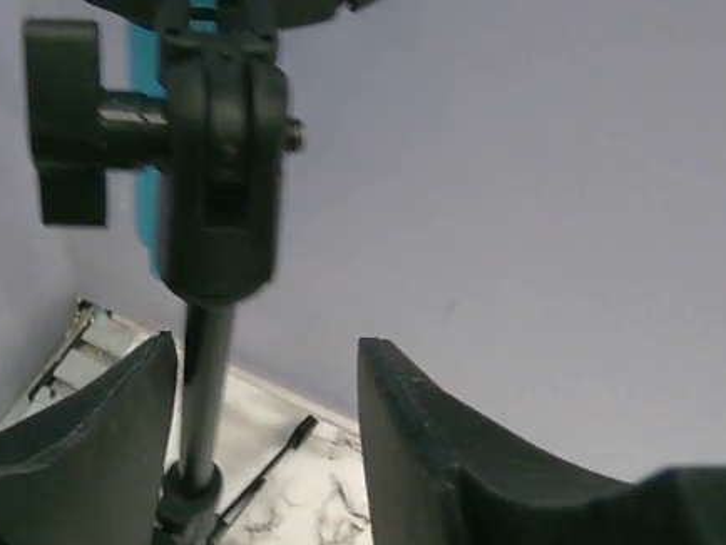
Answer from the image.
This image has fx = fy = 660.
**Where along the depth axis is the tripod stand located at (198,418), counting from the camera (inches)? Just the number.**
6.4

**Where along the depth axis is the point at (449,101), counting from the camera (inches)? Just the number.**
9.1

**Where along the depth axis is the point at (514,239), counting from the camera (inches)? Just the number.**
10.6

